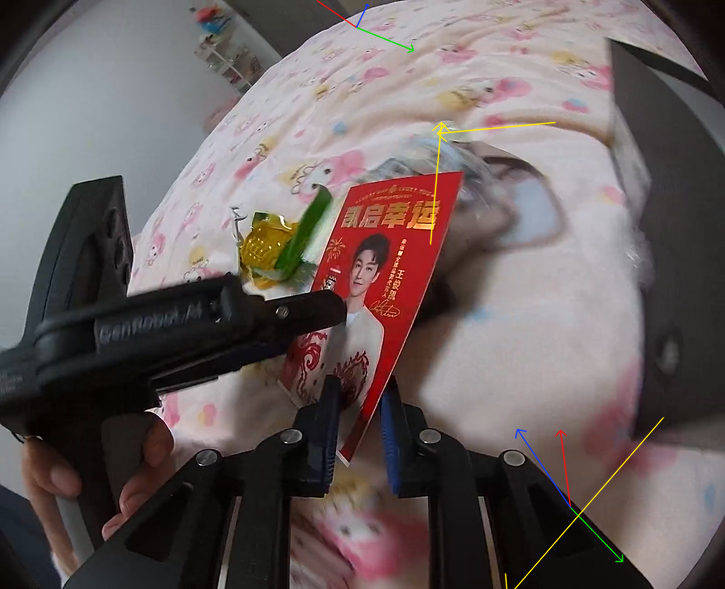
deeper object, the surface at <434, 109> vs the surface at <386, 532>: the surface at <434, 109>
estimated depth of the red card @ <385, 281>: 4.7 inches
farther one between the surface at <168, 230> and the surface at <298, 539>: the surface at <168, 230>
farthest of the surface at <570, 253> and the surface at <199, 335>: the surface at <570, 253>
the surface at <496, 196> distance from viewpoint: 6.1 inches
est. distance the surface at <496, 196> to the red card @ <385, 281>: 4.1 inches
